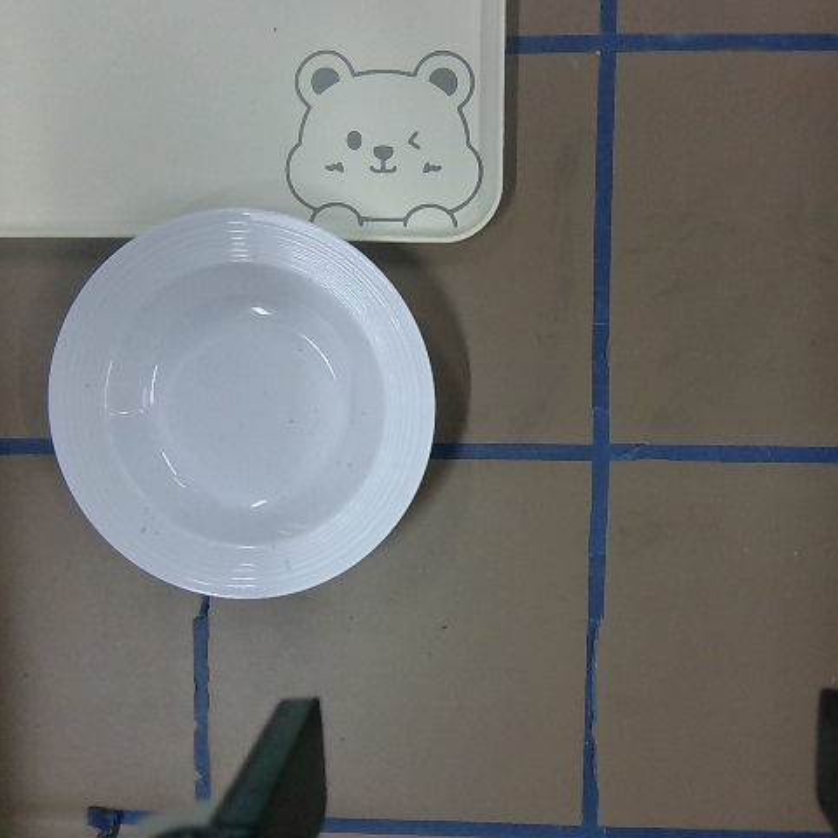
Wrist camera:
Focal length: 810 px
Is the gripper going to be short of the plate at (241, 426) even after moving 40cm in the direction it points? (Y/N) N
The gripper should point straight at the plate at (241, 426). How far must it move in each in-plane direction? For a straight-on approach to the plate at (241, 426), shift the end effector 17.3cm to the left and 2.3cm up.
